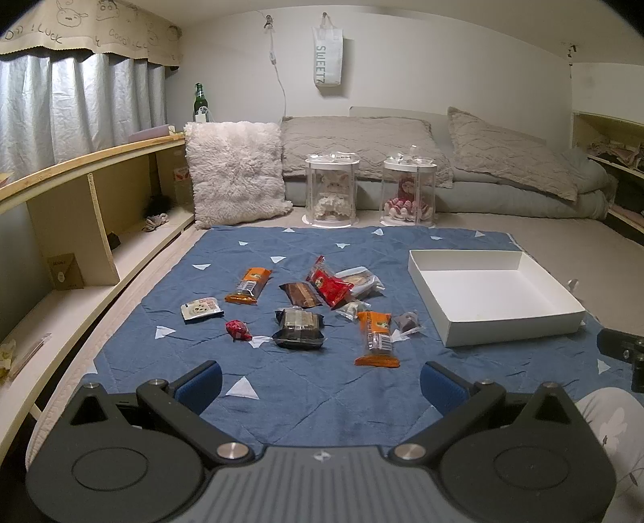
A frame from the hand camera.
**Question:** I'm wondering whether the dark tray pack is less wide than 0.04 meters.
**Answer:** Nope

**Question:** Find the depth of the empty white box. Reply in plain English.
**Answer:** The distance from the camera to the empty white box comes out to 0.563 meters.

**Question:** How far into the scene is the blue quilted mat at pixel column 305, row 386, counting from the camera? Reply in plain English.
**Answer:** The photo places the blue quilted mat at a depth of 0.375 meters.

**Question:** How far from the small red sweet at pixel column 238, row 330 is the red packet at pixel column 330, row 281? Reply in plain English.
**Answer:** The distance of the red packet from the small red sweet is about 0.212 meters.

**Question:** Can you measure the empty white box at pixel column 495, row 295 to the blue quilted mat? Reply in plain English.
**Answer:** The 3D distance between the empty white box and the blue quilted mat comes to 0.448 meters.

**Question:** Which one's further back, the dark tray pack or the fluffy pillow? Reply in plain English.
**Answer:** Seen from the camera, of the dark tray pack and the fluffy pillow the further one is the fluffy pillow.

